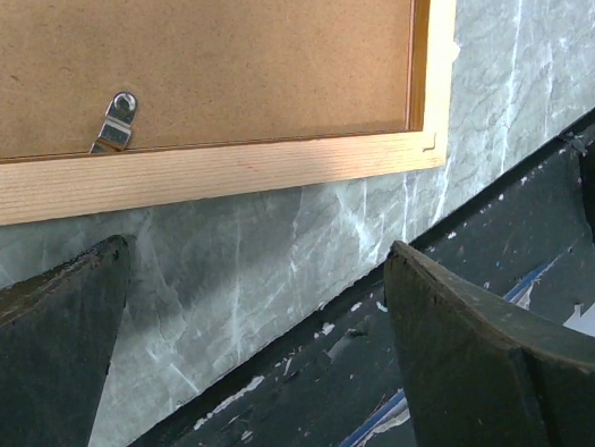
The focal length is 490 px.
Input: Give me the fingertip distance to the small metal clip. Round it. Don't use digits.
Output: Two inches.
